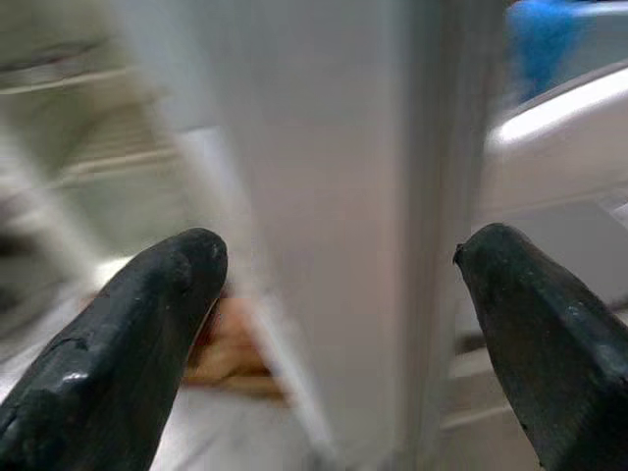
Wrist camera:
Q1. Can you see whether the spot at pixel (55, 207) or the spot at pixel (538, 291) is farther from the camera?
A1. It's the spot at pixel (55, 207).

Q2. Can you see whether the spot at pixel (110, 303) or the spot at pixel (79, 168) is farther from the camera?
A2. It's the spot at pixel (79, 168).

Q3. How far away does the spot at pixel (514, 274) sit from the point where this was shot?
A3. The camera is 7.9 centimeters from the spot at pixel (514, 274).

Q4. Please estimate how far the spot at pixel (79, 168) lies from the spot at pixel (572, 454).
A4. Looks like 90.5 centimeters.

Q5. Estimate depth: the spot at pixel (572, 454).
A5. 6.4 centimeters or so.

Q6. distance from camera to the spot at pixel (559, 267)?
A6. It's 7.5 centimeters away.

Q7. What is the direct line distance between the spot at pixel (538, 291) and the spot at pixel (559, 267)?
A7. approx 0.9 centimeters

